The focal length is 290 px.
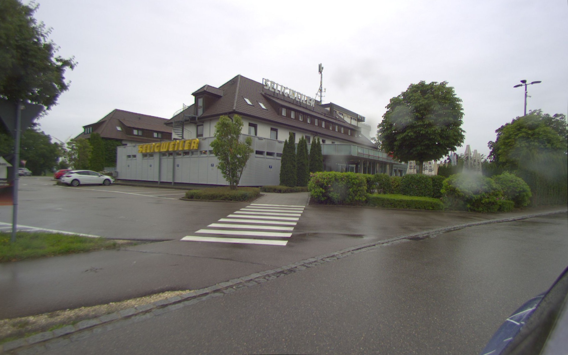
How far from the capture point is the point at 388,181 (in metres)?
15.6

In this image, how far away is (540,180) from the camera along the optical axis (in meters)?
15.5

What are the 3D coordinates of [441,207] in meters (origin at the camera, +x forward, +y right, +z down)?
(12.70, 6.96, 1.39)

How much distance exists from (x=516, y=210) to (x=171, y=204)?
1549 cm

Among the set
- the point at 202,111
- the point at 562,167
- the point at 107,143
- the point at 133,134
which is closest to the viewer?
the point at 562,167

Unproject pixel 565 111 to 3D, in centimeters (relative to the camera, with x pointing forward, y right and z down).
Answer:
(2894, 2808, -592)

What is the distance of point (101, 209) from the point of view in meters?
10.2

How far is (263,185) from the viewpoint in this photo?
19670 millimetres

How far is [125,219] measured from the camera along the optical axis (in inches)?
339

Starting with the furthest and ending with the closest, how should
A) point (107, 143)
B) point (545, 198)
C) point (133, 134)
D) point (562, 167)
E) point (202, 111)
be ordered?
point (133, 134) → point (107, 143) → point (202, 111) → point (562, 167) → point (545, 198)

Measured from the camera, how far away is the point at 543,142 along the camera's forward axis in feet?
73.9

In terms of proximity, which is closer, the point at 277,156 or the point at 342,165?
the point at 277,156

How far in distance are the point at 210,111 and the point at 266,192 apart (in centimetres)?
1392

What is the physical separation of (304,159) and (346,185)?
863 centimetres

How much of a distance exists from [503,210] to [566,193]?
8.85 metres

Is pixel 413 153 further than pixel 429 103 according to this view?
Yes

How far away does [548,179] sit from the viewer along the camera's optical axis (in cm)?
1641

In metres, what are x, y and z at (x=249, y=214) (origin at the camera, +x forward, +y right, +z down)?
(10.08, -1.06, 1.32)

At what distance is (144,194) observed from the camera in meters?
16.3

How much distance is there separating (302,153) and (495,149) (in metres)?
26.5

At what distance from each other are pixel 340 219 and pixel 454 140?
12.6 meters

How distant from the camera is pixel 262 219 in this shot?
9.15 meters

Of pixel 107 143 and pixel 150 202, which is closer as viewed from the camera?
pixel 150 202
